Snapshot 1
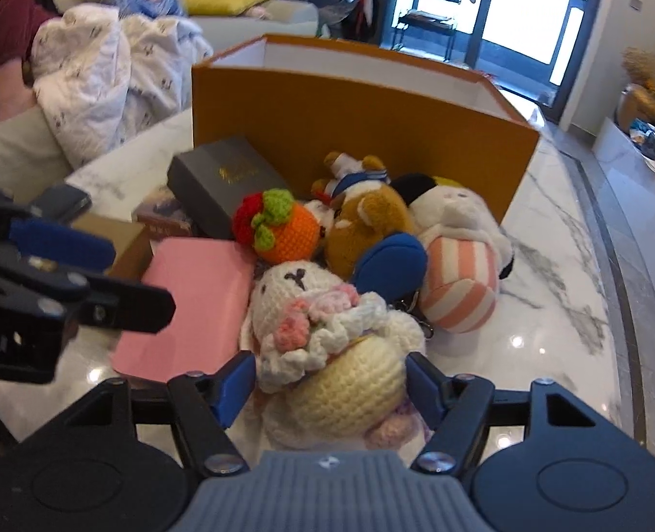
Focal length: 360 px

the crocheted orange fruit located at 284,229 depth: 21.8 cm
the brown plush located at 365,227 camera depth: 20.6 cm
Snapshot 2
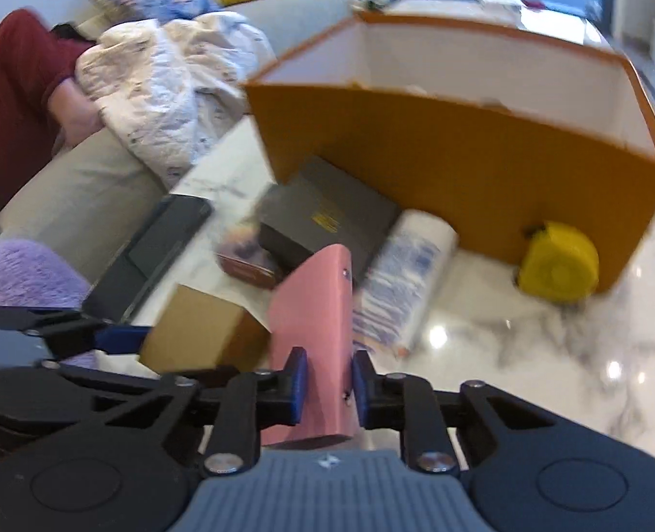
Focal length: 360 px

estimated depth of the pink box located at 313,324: 15.4 cm
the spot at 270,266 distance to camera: 25.1 cm
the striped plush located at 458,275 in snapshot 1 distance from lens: 20.0 cm
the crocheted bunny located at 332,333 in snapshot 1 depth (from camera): 12.2 cm
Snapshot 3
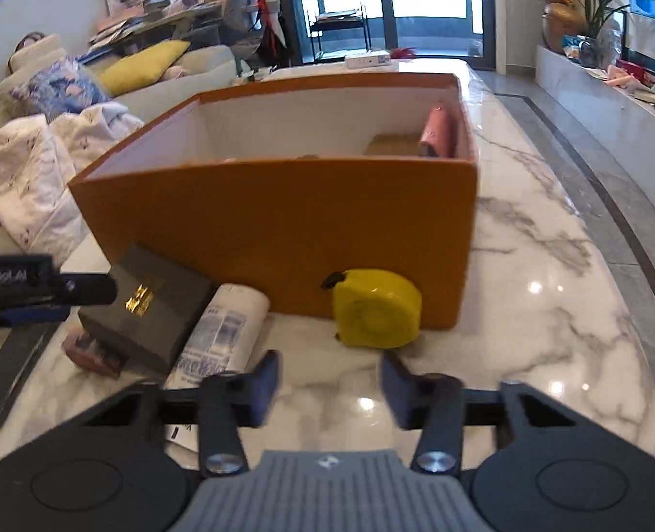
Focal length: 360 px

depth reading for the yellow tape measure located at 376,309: 19.7 cm
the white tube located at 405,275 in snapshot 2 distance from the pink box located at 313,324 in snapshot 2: 9.2 cm
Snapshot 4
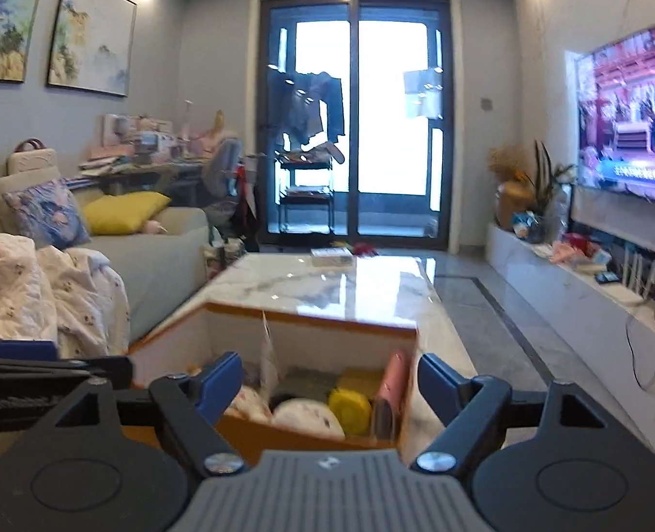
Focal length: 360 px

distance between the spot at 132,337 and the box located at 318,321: 96.4 cm
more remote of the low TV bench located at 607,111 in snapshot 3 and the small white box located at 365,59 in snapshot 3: The low TV bench
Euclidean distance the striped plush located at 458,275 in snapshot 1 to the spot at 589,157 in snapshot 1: 253.6 cm
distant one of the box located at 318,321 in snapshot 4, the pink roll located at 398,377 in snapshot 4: The box
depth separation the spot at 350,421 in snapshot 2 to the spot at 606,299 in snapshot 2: 8.0 cm
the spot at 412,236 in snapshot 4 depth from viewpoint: 312.0 cm
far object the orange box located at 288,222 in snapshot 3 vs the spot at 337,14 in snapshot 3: The spot at 337,14 in snapshot 3
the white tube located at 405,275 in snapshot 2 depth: 22.5 cm
